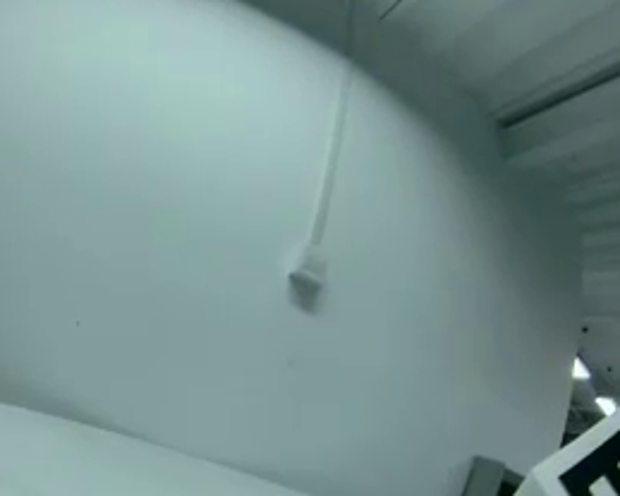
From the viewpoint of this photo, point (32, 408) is 56.4 cm away.
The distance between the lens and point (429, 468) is 122.6 cm.
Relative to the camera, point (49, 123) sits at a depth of 76.6 cm.
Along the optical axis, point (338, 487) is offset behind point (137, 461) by 45.6 cm.
